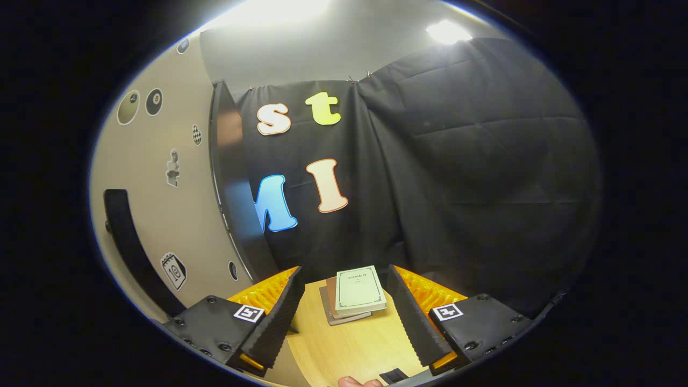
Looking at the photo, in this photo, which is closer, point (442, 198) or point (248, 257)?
point (248, 257)

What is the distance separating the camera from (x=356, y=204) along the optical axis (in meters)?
0.940

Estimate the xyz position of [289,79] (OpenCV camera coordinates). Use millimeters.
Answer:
(-380, -924, 870)

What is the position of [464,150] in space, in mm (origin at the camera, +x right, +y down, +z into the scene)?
(495, -223, 563)

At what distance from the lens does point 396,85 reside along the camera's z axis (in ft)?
2.401

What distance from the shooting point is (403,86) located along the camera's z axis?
0.701m

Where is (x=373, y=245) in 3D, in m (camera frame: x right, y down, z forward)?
(0.165, 0.311, 0.932)

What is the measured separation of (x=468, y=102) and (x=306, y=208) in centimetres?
96.1

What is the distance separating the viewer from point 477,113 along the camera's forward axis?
463 millimetres

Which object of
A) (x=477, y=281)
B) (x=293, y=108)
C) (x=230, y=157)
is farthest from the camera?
(x=293, y=108)

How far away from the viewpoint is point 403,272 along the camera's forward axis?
0.126 metres

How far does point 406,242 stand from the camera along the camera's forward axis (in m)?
0.799

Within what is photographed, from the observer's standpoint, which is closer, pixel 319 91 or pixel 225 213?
pixel 225 213

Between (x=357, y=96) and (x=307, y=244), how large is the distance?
42.54 inches

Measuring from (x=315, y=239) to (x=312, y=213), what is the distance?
0.514ft

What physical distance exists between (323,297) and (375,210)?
0.566 metres

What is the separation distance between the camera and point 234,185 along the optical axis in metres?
0.389

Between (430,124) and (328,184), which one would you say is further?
(328,184)

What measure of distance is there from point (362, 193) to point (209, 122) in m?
0.799

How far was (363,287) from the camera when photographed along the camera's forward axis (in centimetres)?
51.4

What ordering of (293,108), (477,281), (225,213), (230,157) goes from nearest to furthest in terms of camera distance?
(225,213) → (230,157) → (477,281) → (293,108)

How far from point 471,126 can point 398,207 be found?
55.5cm

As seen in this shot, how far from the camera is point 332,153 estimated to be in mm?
913
